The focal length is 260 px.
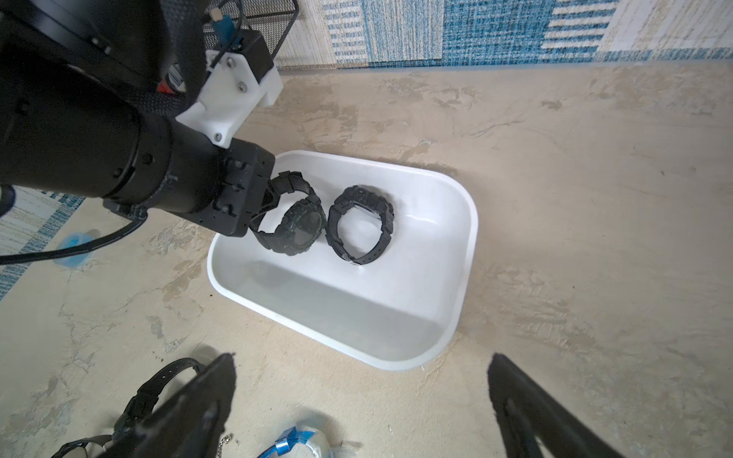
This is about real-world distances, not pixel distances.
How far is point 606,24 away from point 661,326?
359 mm

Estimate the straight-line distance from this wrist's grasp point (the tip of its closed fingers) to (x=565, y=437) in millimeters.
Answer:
59

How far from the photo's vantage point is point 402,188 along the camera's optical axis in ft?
0.895

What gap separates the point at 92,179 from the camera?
122mm

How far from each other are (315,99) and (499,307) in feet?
1.356

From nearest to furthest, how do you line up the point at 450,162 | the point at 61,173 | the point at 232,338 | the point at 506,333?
the point at 61,173 < the point at 506,333 < the point at 232,338 < the point at 450,162

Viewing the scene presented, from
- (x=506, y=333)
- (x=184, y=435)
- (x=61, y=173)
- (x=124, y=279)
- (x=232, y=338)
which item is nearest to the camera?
(x=184, y=435)

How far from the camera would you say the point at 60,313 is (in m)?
0.364

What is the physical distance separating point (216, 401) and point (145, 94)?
132mm

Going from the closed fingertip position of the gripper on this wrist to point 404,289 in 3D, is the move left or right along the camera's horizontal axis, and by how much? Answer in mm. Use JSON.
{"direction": "right", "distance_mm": 43}

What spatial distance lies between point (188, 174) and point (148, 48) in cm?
7.0

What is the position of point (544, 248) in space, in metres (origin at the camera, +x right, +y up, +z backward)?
(0.182, -0.020, -0.256)

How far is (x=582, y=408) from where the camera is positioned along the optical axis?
0.649 feet

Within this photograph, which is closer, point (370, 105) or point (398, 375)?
point (398, 375)

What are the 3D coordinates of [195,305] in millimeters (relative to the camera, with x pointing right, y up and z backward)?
(-206, -91, -318)

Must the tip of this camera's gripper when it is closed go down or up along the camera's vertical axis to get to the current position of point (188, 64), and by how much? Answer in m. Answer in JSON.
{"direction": "up", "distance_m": 0.123}

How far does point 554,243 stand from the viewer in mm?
256

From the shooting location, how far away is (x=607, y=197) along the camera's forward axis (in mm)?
266

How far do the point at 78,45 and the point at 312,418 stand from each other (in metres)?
0.274

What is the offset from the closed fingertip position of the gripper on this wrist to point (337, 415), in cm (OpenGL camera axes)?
(-2.3, -10.8, -13.7)

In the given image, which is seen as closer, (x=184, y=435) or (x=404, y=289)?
(x=184, y=435)

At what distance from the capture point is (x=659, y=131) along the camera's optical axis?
28.6 centimetres

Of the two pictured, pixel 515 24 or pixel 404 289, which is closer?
pixel 404 289

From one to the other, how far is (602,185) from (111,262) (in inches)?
25.58

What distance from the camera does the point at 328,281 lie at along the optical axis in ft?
0.951

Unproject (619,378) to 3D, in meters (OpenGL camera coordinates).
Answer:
(0.202, -0.110, -0.201)

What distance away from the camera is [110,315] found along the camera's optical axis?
34.2 cm
